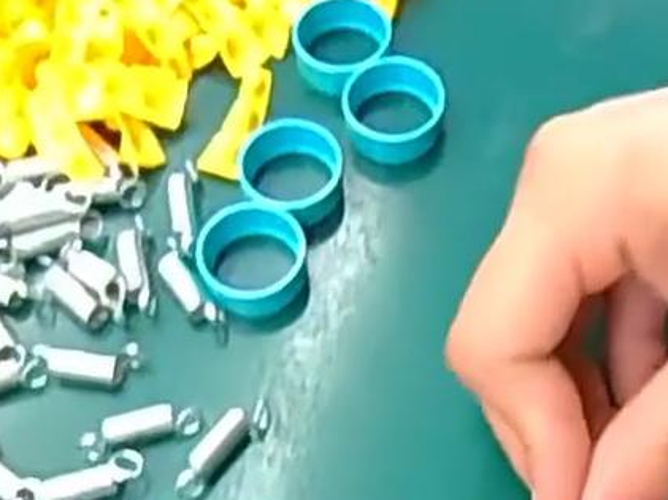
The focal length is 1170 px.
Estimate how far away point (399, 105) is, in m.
0.29
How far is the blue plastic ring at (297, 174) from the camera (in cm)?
29.1
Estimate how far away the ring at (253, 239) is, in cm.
28.1
